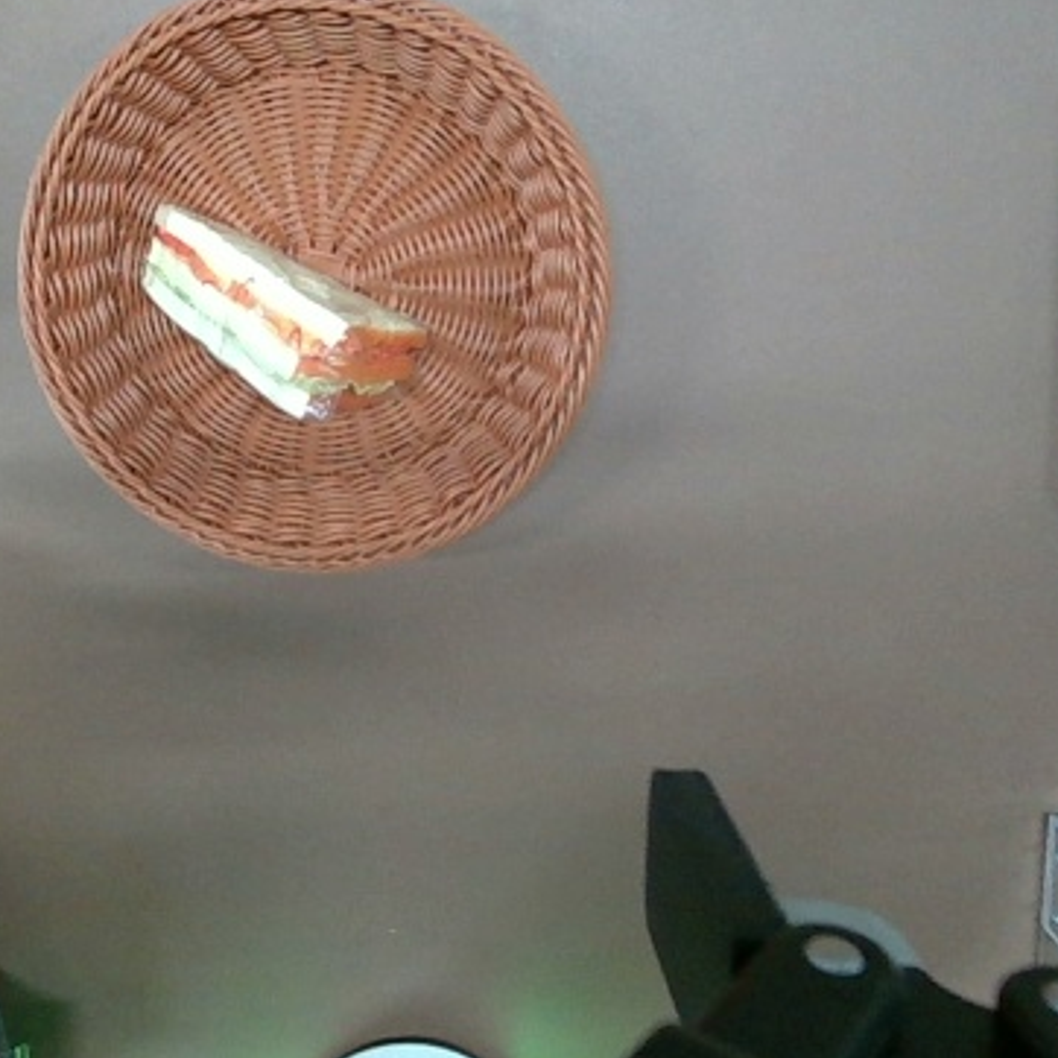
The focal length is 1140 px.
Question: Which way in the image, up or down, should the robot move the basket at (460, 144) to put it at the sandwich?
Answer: Down

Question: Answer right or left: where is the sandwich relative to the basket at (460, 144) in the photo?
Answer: Left

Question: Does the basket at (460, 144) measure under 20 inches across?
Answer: Yes

